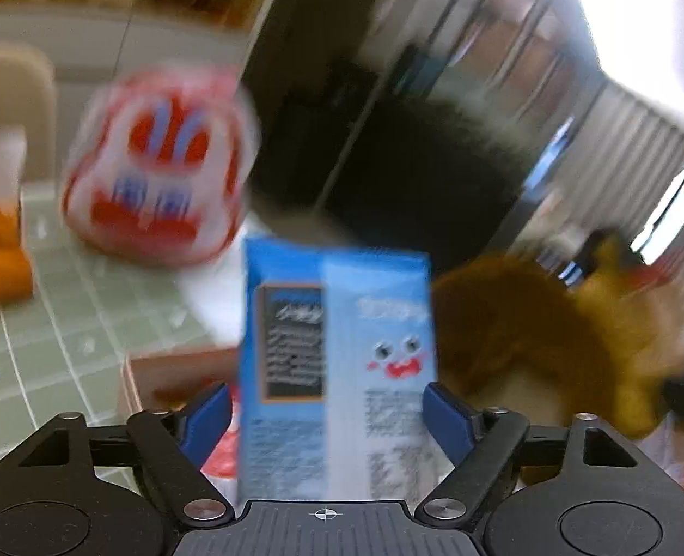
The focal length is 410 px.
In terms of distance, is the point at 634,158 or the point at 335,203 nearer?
the point at 335,203

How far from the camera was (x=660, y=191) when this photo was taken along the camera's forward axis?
3.15m

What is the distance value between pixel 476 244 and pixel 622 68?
3016 millimetres

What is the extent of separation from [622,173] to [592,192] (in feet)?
1.34

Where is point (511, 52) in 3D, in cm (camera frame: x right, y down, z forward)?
(123.7, -163.3, 244.7)

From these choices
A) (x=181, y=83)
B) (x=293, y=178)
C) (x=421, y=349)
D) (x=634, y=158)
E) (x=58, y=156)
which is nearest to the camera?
(x=421, y=349)

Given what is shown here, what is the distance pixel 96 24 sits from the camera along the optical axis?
795 millimetres

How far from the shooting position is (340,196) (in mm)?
2414

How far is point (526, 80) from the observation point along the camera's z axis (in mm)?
2669

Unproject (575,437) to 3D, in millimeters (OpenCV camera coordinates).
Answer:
(54, 36, 77)

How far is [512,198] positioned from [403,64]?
0.94m

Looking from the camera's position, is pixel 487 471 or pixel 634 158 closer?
pixel 487 471

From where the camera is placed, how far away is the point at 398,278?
0.17 meters

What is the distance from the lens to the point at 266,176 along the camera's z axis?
94.23 inches

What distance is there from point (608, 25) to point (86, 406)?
4068 millimetres

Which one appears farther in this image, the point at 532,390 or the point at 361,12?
the point at 361,12

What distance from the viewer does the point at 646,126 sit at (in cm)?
307.3

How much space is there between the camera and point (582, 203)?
3710 millimetres

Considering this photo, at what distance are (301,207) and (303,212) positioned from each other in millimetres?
43

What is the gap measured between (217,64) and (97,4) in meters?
0.46

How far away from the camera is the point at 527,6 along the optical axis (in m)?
2.29

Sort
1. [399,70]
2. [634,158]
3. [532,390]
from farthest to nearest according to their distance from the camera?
[634,158]
[399,70]
[532,390]

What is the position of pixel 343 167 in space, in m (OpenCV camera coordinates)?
(0.014, -0.659, 2.368)
